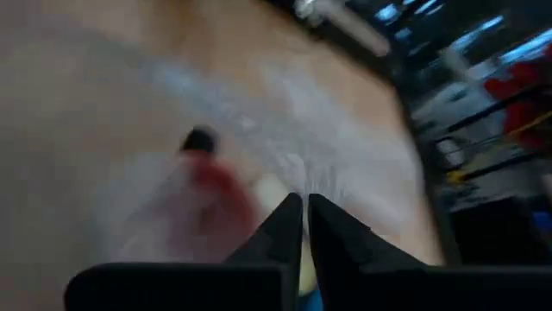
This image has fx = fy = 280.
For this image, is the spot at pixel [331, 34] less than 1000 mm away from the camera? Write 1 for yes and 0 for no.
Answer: 1
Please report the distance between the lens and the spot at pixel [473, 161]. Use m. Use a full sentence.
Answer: The camera sees the spot at pixel [473, 161] at a depth of 2.431 m.
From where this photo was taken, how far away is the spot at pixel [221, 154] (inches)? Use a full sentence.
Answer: The range from the camera to the spot at pixel [221, 154] is 12.6 in.
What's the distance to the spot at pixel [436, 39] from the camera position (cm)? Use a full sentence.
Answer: The camera sees the spot at pixel [436, 39] at a depth of 289.6 cm.
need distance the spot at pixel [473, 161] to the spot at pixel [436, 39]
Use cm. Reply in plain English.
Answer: Straight-line distance, the spot at pixel [473, 161] to the spot at pixel [436, 39]: 135.4 cm.
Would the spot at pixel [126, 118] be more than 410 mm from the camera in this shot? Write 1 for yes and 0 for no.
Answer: 0
